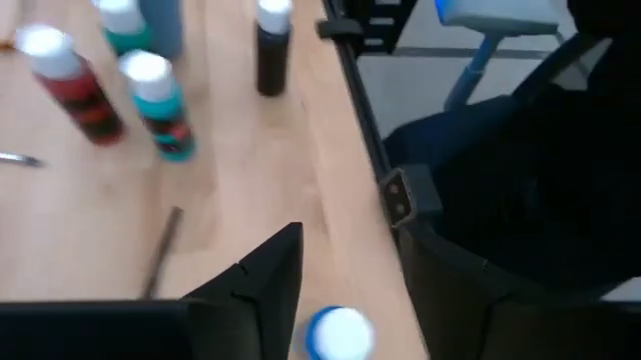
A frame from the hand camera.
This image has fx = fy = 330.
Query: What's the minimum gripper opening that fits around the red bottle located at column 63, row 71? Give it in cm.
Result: 3cm
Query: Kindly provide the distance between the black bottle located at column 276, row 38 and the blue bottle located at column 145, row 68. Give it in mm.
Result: 114mm
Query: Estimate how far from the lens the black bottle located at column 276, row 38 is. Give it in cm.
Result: 28cm
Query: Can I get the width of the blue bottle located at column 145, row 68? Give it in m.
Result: 0.03m
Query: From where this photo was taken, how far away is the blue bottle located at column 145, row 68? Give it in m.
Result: 0.21m
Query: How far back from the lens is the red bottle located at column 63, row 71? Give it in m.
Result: 0.22m
